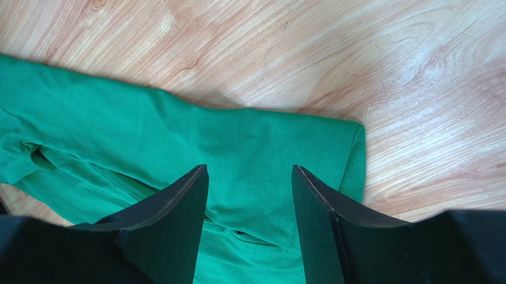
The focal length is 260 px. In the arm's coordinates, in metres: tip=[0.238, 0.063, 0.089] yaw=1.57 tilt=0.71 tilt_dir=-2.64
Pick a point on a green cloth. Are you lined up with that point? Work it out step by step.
Green cloth: at (104, 138)
Going straight down, the gripper lands at: (282, 140)
Offset right in the image ≈ -0.216 m
Offset up in the image ≈ -0.017 m
Image right, in the arm's axes = (cos(yaw), sin(yaw)) = (cos(1.57), sin(1.57)) = (0.001, 1.000)
Image up, in the arm's axes = (-sin(yaw), cos(yaw)) = (-1.000, 0.001)
Move = offset right * image right + offset up * image up = -0.216 * (0.001, 1.000) + (-0.017) * (-1.000, 0.001) = (0.017, -0.216) m
Target = tip + move = (0.238, 0.063) + (0.017, -0.216) = (0.255, -0.153) m
Length of the move = sqrt(0.017^2 + (-0.216)^2) = 0.217 m
Lined up (within 0.02 m)? 0.217 >= 0.02, so no
